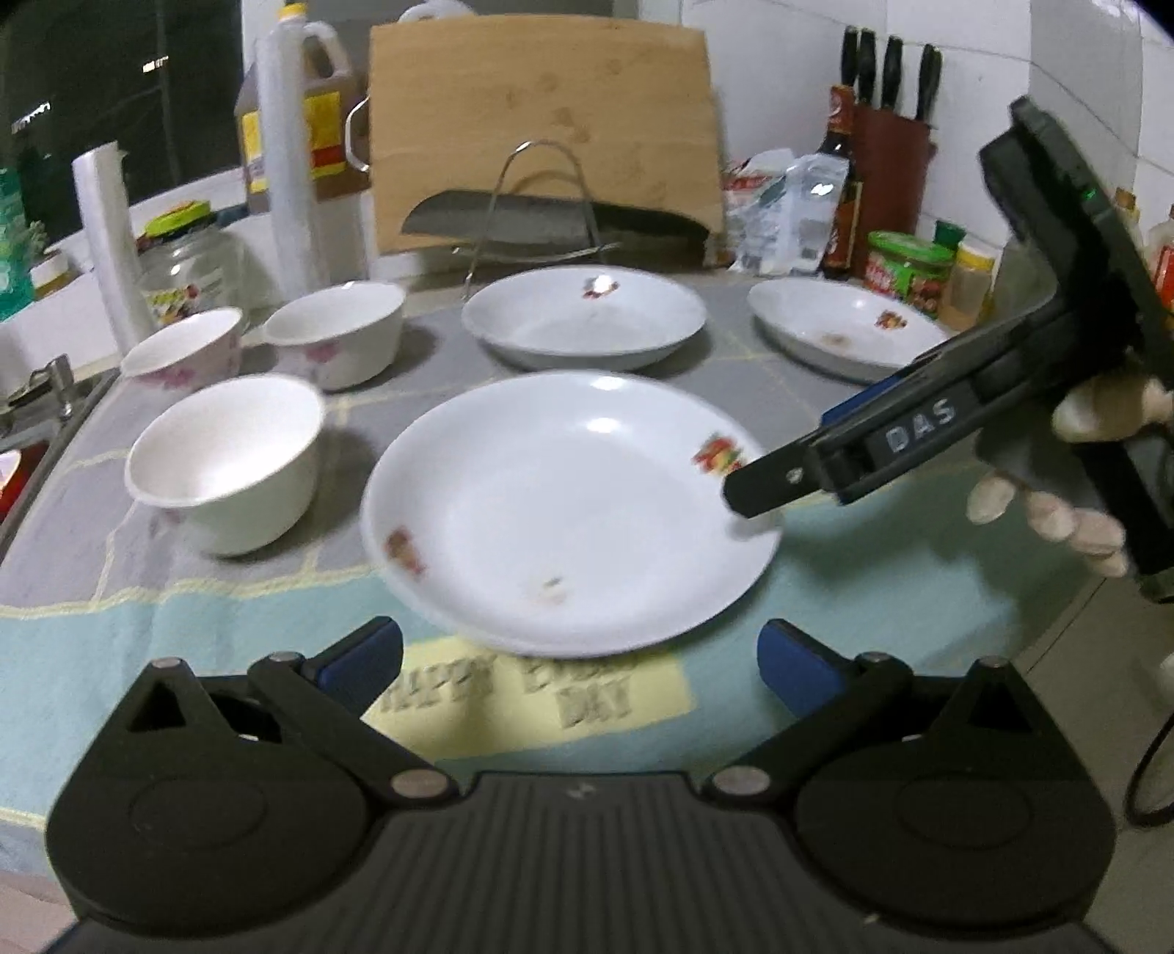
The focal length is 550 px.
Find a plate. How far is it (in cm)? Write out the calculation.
Location: (569, 316)
Endpoints: (462, 315), (706, 319)
Size in pixels = sqrt((706 - 462)^2 + (319 - 315)^2) = 244 px
Physical size ≈ 18.0 cm
Depth = focal length * physical size / size in pixels = 550 * 18.0 / 244 = 40.6 cm
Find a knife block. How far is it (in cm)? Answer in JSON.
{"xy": [890, 147], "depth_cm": 47.0}
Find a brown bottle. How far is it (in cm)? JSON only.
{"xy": [837, 144], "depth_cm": 47.4}
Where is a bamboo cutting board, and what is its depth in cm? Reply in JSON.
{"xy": [462, 91], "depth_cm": 40.5}
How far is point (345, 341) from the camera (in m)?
0.315
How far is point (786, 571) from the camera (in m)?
0.234
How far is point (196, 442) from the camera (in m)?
0.246
